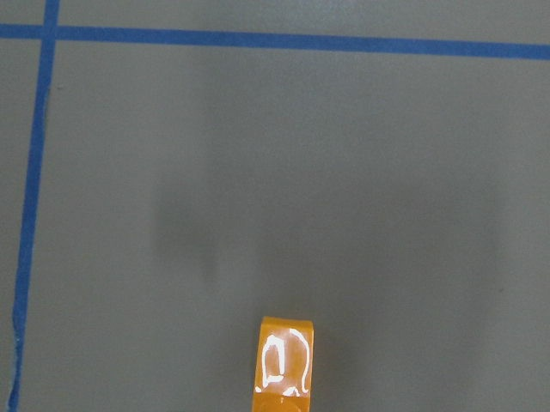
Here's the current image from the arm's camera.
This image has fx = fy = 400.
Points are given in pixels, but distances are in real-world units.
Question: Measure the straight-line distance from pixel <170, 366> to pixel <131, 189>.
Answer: 11.6 centimetres

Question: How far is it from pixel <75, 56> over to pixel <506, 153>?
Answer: 28.8 centimetres

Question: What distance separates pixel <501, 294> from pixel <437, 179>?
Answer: 8.1 centimetres

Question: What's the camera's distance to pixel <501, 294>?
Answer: 24.6 centimetres

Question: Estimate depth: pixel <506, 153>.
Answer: 25.0 centimetres

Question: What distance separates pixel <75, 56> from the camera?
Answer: 26.5 centimetres

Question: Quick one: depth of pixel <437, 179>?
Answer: 25.1 centimetres

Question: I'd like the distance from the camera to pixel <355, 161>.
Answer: 25.4 centimetres

